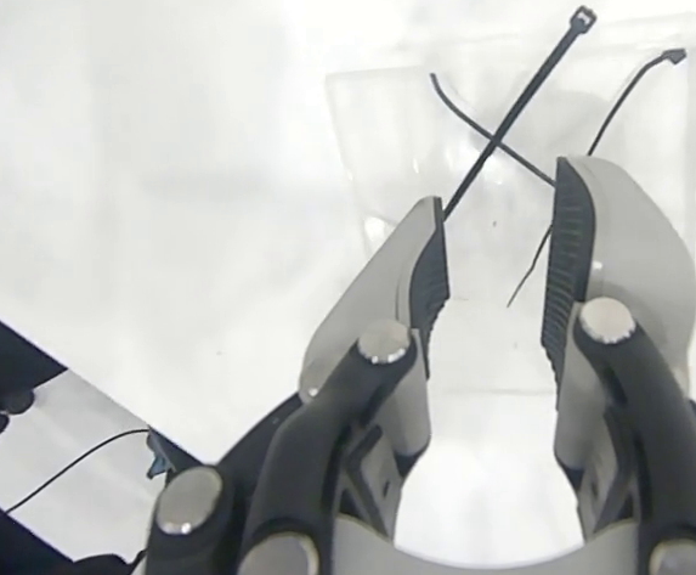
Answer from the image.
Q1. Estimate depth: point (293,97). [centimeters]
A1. The z-distance from the camera to point (293,97) is 17.0 cm.

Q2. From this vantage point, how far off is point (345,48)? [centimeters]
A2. Measured from the camera, point (345,48) is 15.5 cm away.

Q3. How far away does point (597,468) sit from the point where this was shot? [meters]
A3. The z-distance from the camera to point (597,468) is 0.077 m.

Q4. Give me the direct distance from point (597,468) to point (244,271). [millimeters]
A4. Measured in 3D, the distance from point (597,468) to point (244,271) is 159 mm.

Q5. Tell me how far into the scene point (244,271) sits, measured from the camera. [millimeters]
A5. The camera is separated from point (244,271) by 215 mm.

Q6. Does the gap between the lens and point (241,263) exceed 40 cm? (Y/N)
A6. N

